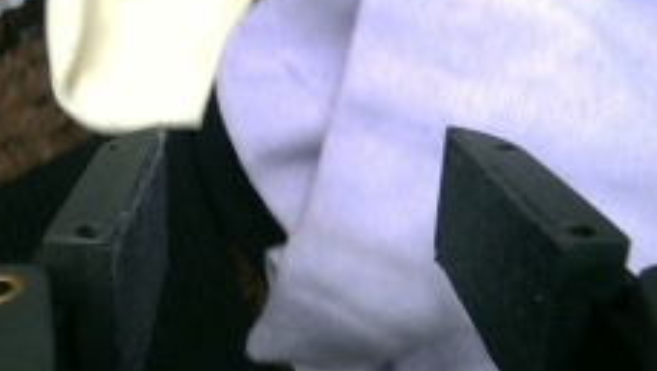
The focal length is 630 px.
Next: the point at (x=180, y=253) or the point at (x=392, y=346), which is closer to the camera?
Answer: point at (x=392, y=346)
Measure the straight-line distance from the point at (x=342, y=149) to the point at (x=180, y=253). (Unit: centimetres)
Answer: 5.3
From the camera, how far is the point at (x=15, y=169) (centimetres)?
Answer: 16.7
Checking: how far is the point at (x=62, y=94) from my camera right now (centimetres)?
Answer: 15.5
